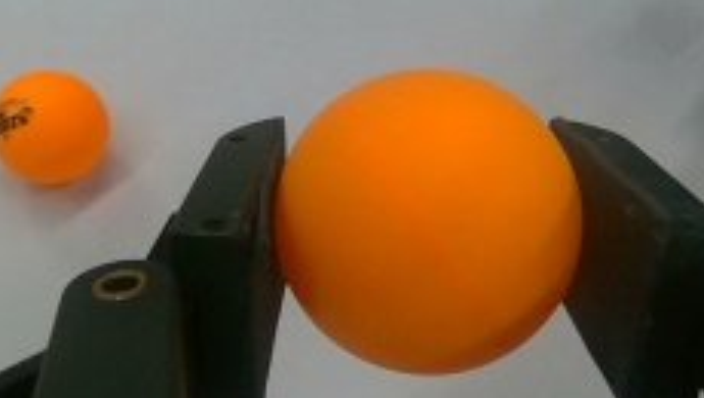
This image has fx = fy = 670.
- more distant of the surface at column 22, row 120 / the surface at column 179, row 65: the surface at column 179, row 65
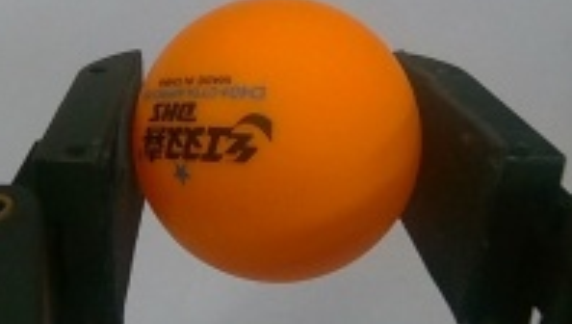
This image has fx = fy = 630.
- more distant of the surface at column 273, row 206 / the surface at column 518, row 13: the surface at column 518, row 13
